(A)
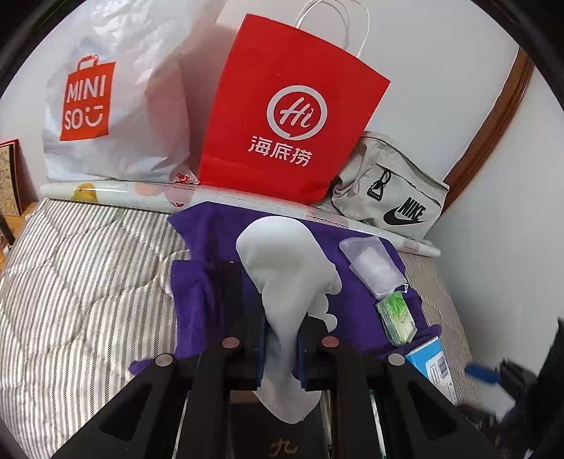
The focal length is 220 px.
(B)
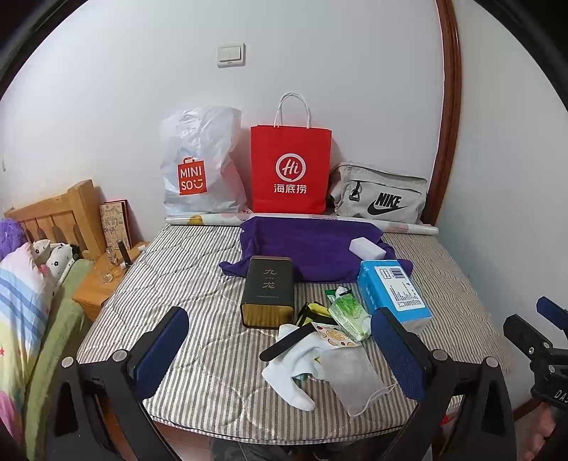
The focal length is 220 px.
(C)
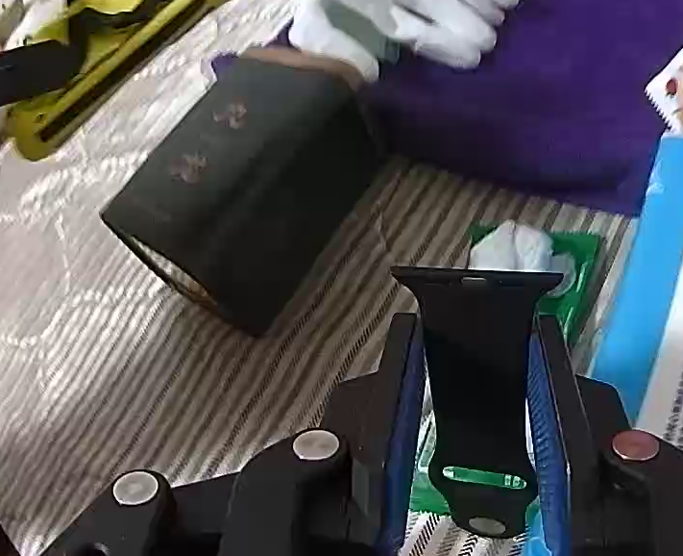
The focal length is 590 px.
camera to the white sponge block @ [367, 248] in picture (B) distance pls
Around 0.486 metres
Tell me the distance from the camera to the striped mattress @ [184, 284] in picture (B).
Around 0.413 metres
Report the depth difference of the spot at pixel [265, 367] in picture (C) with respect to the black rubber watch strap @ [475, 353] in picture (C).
Around 0.143 metres
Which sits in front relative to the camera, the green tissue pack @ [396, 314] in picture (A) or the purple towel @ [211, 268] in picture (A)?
The purple towel
